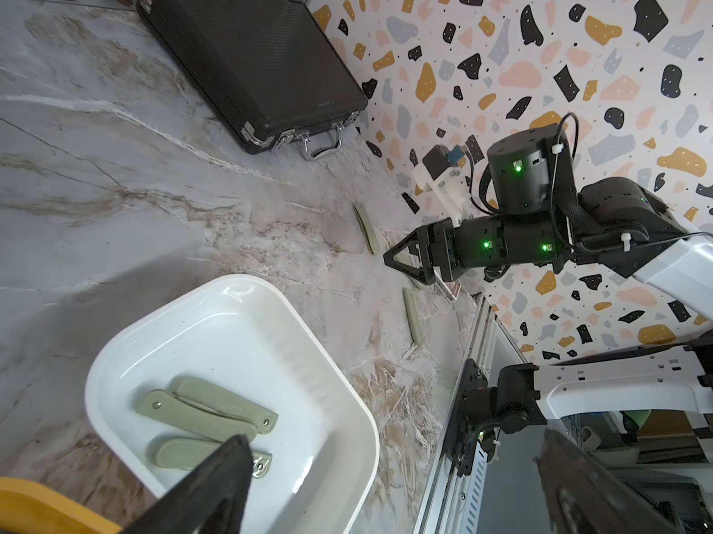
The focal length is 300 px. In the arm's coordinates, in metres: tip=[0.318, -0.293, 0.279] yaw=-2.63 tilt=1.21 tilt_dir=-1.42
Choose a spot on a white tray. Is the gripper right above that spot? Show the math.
White tray: pixel (232, 336)
Spot straight below the gripper: (183, 478)
Error right in the picture ≈ 0.004 m
Error up in the picture ≈ 0.121 m
Picture right, in the arm's axes = (cos(yaw), sin(yaw)) = (cos(-2.63), sin(-2.63)) = (-0.872, -0.490)
Picture up, in the arm's axes = (-sin(yaw), cos(yaw)) = (0.490, -0.872)
Move = error right × picture right + error up × picture up = 0.004 × (-0.872, -0.490) + 0.121 × (0.490, -0.872) = (0.056, -0.107) m
Target = tip + move = (0.318, -0.293) + (0.056, -0.107) = (0.374, -0.400) m
Length of the move = √(0.056² + (-0.107)²) = 0.121 m
Lined up (within 0.02 m)? 0.121 ≥ 0.02, so no
